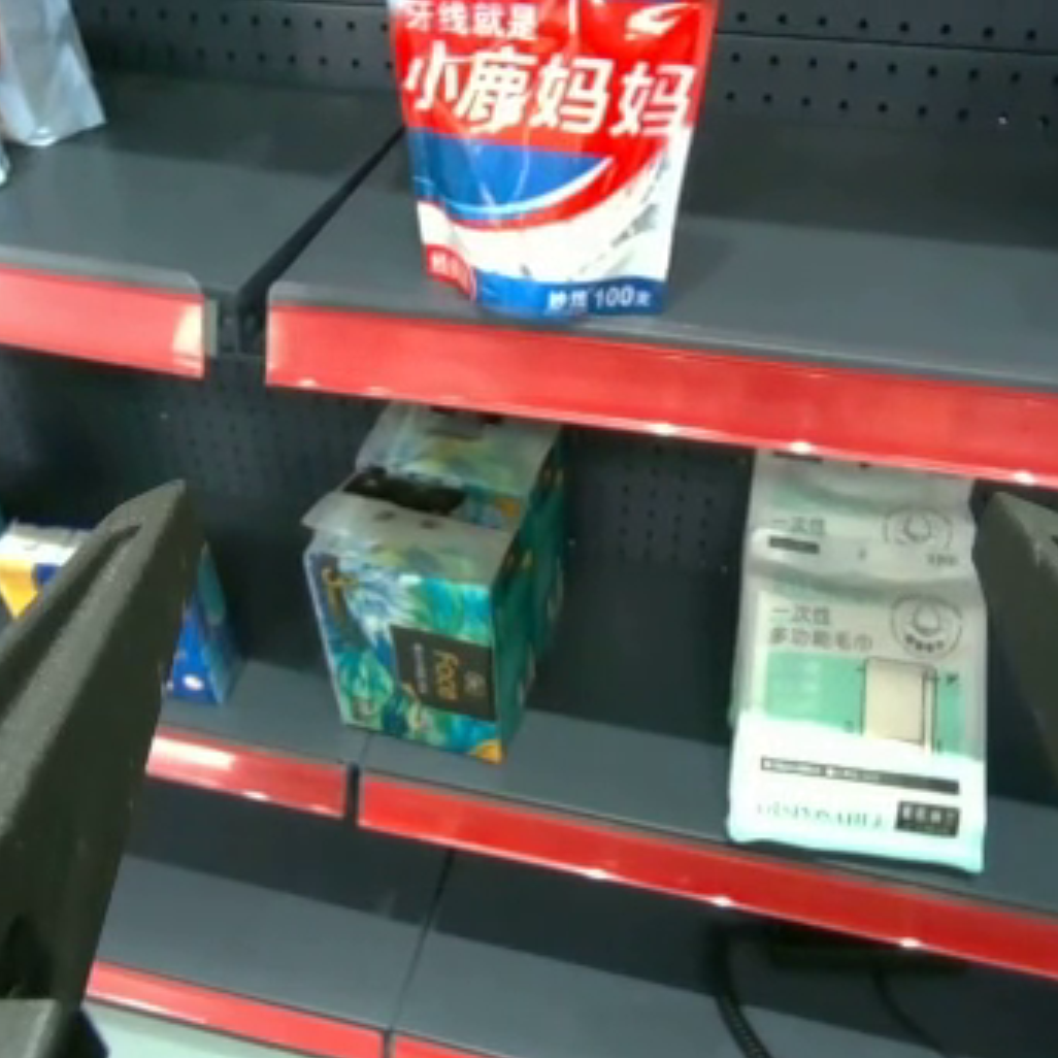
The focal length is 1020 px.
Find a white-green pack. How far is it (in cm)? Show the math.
Location: (861, 660)
Endpoints: (736, 653), (983, 671)
Apparent span = sqrt((983 - 736)^2 + (671 - 653)^2) = 248 px
True span: about 16.8 cm
Depth = focal length * true span / apparent span = 1020 * 16.8 / 248 = 69.1 cm
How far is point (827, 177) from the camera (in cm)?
58.3
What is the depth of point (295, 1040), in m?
0.918
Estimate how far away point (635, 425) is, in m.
0.468
